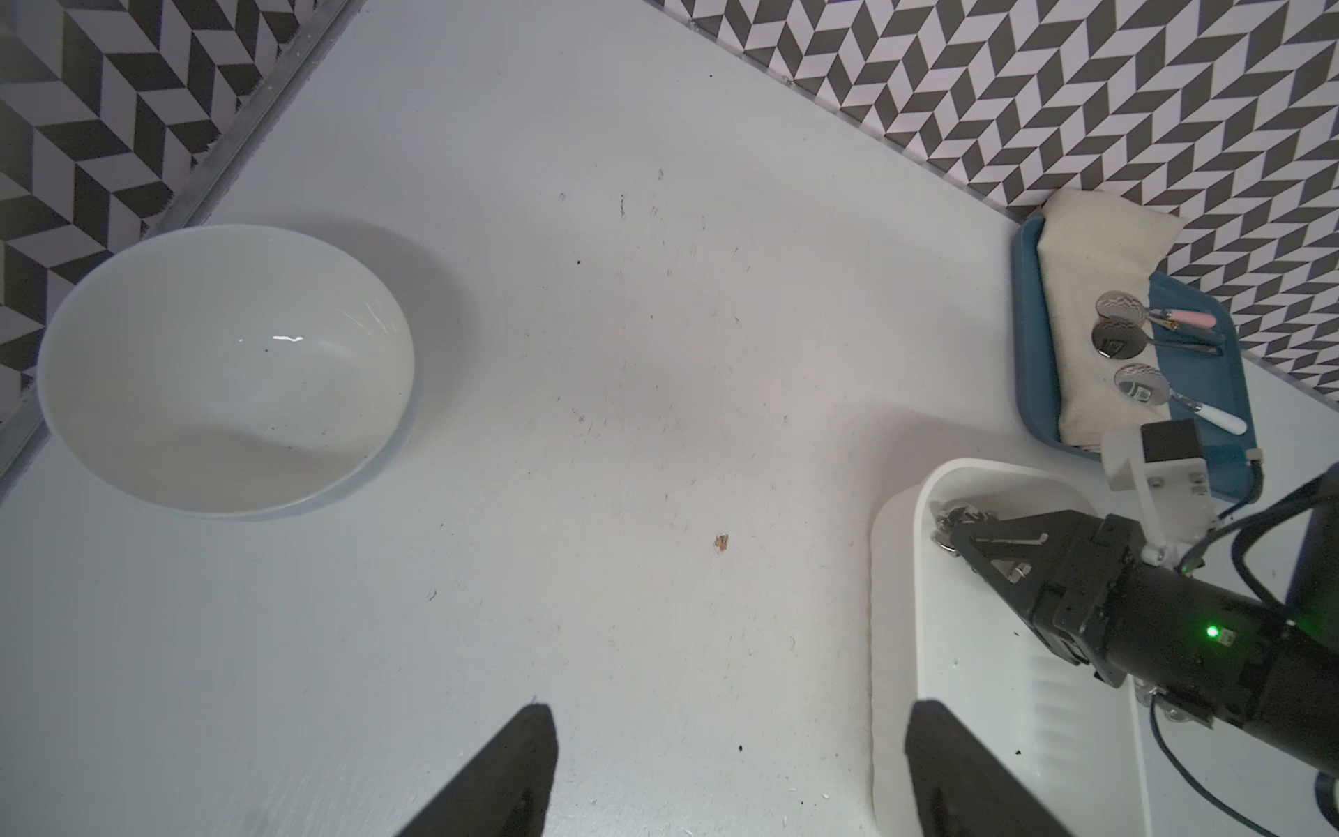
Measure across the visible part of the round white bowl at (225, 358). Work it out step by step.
Actual span: about 12.8 cm
Edges: (225, 225), (225, 515)
Span in the image = 515 - 225 = 290 px
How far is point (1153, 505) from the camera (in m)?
0.266
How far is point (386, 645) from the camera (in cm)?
24.3
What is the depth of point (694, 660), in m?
0.286
